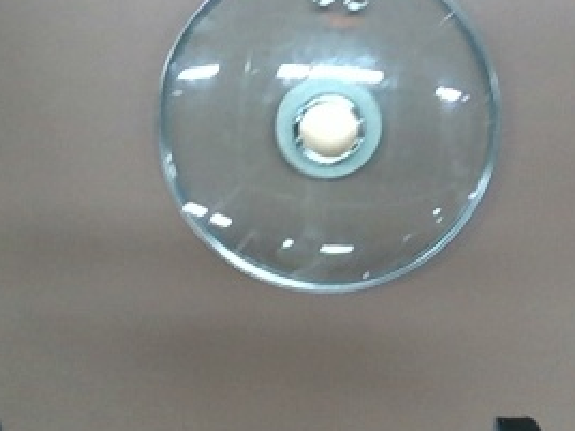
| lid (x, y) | 327,121 |
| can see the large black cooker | no |
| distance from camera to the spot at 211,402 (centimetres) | 63 |
